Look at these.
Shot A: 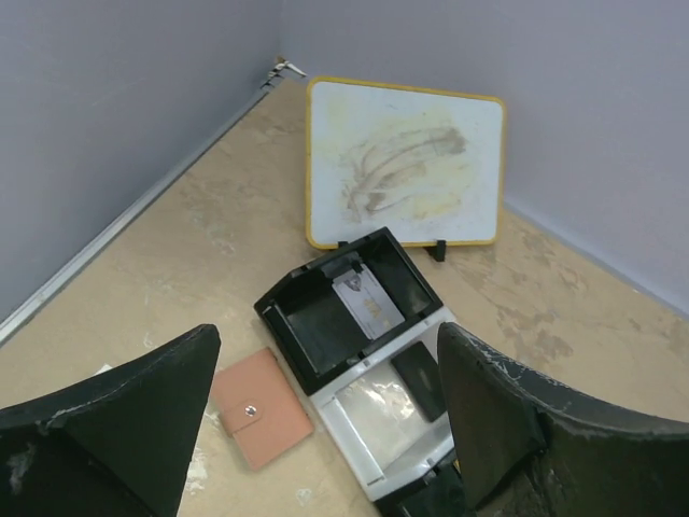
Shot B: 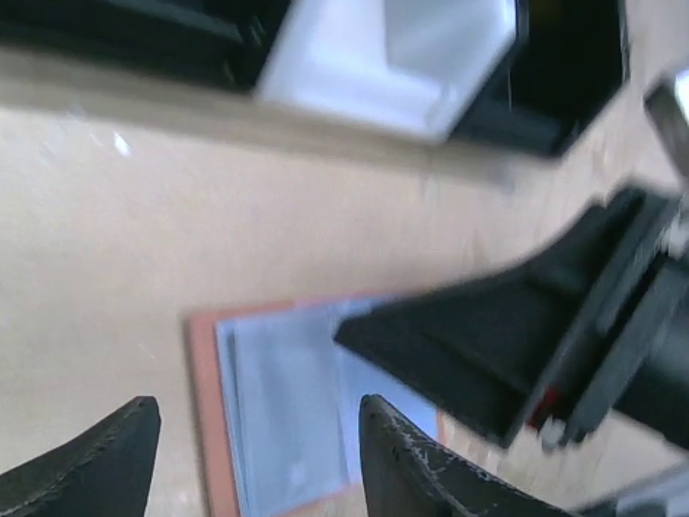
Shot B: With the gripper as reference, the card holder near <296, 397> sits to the right.
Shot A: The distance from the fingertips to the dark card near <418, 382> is 39.1 cm.
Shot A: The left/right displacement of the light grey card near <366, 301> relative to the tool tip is 3.2 cm right.
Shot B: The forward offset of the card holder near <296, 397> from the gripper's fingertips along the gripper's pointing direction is 7.8 cm.
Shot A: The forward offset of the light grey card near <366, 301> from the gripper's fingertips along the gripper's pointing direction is 24.9 cm.
